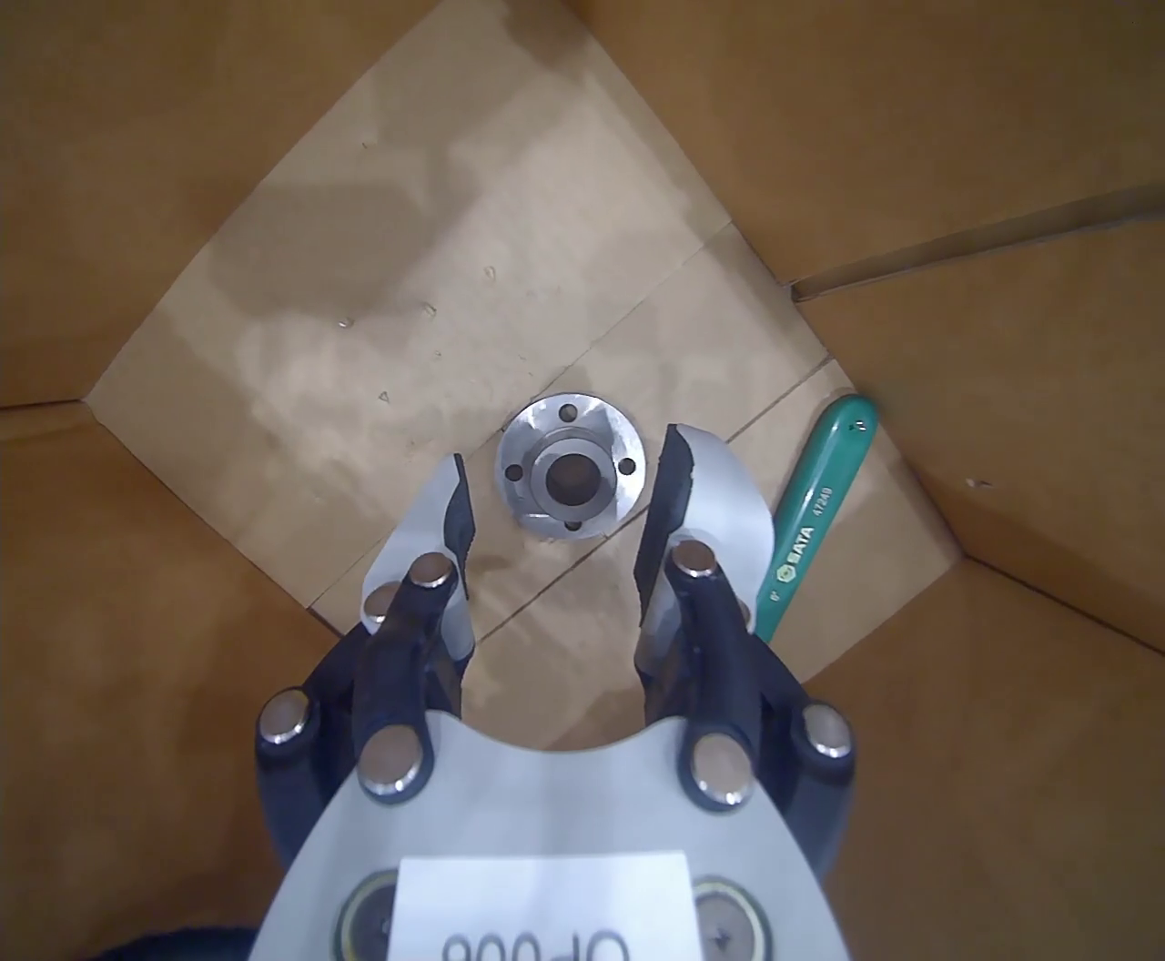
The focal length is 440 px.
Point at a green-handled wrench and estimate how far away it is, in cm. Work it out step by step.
Pixel: (839, 441)
Edges: (779, 502), (828, 527)
Span in the image = √((828 − 779)² + (527 − 502)²) = 55 px
True span ≈ 2.1 cm
Depth = focal length × true span ÷ span in the image = 440 × 2.1 ÷ 55 = 16.8 cm
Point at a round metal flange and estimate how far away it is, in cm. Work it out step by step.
Pixel: (572, 469)
Edges: (496, 465), (644, 465)
Span in the image = 644 − 496 = 148 px
True span ≈ 5.5 cm
Depth = focal length × true span ÷ span in the image = 440 × 5.5 ÷ 148 = 16.4 cm
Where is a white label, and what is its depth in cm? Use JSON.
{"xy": [621, 905], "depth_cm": 4.4}
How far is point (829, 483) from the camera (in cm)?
16.3
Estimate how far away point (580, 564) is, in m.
0.177
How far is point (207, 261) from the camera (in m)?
0.145
